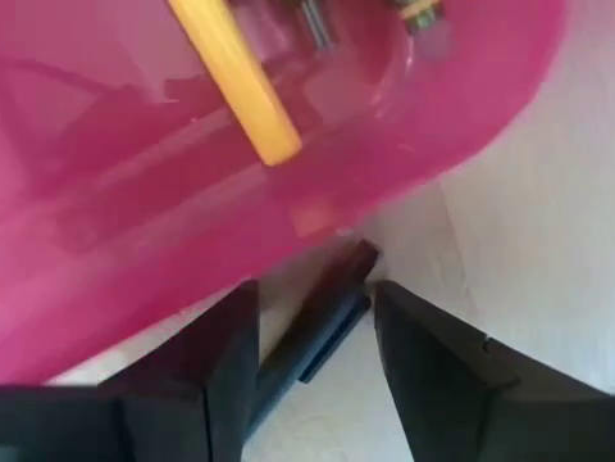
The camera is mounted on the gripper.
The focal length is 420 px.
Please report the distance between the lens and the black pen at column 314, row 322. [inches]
4.1 inches.
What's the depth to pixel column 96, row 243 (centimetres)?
10.1 centimetres.
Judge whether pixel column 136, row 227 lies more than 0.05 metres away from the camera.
Yes.
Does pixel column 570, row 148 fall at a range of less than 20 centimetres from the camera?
Yes.
